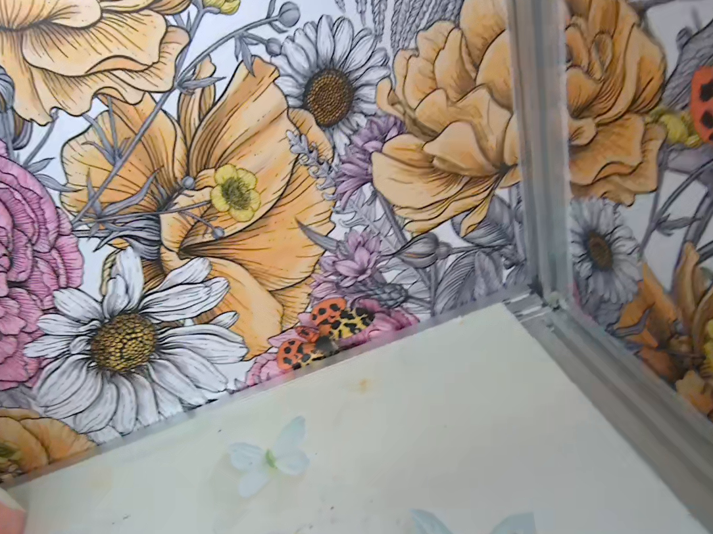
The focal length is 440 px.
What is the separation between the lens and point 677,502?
367mm

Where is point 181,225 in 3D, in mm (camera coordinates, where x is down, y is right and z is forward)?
(-46, -216, 519)

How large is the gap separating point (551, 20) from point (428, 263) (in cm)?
27.1

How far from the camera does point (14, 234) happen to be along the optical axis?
0.478m

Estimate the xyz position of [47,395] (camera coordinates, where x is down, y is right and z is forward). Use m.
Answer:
(0.174, -0.451, 0.570)

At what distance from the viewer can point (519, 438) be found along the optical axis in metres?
0.443

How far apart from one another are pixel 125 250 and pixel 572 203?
1.759ft

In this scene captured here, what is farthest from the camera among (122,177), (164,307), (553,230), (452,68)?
(553,230)

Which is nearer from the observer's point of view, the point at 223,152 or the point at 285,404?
the point at 223,152

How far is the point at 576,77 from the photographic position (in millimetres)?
495

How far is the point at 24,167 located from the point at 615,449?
0.648 metres

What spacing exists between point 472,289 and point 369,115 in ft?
0.896

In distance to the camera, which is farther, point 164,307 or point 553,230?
point 553,230

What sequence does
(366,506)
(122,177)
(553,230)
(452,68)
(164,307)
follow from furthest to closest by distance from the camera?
(553,230) > (164,307) > (452,68) > (122,177) > (366,506)

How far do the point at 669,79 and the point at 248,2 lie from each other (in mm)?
364

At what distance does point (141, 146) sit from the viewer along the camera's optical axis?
1.564ft

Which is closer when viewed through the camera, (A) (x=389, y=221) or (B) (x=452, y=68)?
(B) (x=452, y=68)

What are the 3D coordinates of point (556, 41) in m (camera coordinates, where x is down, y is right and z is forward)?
(-0.205, 0.190, 0.500)

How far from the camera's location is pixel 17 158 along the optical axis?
45.1 cm

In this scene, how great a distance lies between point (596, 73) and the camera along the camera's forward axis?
1.531ft

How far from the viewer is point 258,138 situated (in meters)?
0.502

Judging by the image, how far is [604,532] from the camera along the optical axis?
1.176 ft

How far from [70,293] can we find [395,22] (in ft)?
1.582
